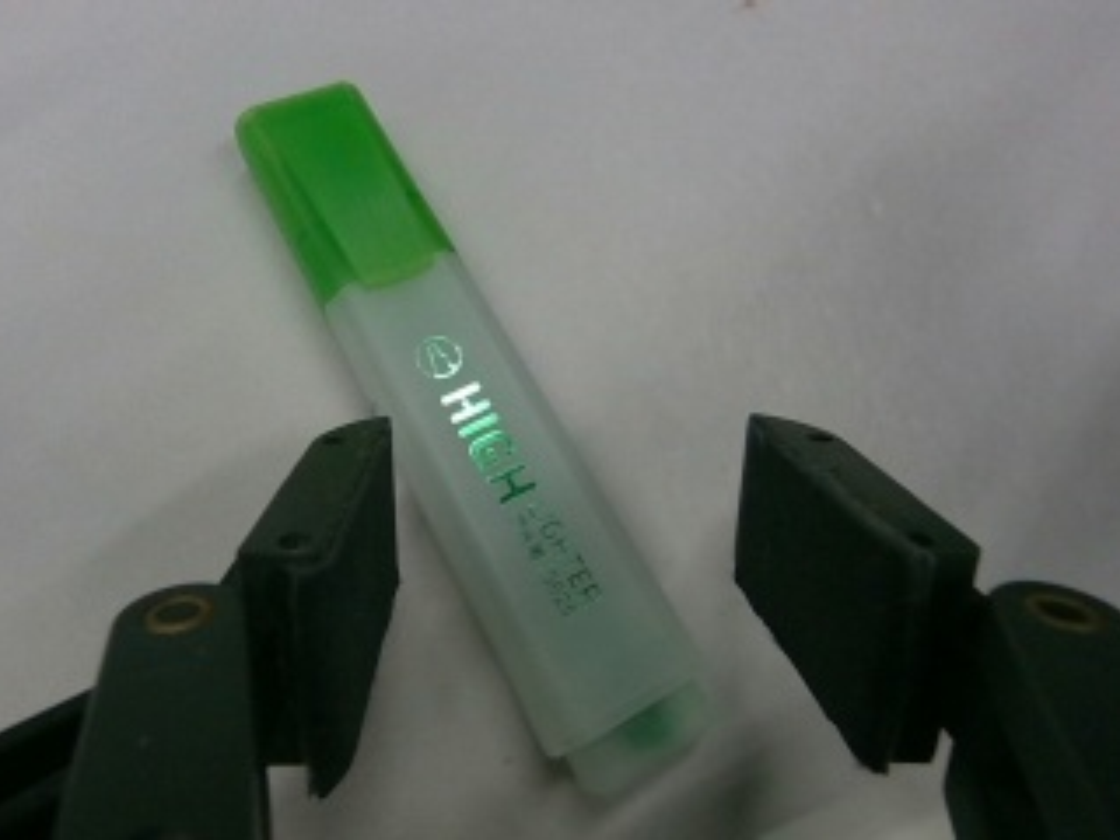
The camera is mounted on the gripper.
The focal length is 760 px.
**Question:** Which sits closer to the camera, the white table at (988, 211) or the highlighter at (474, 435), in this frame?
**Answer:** the highlighter

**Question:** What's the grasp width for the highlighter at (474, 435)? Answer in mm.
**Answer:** 23 mm

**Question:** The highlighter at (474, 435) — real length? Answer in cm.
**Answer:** 11.9 cm

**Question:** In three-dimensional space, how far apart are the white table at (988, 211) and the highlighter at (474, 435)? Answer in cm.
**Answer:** 13.2 cm

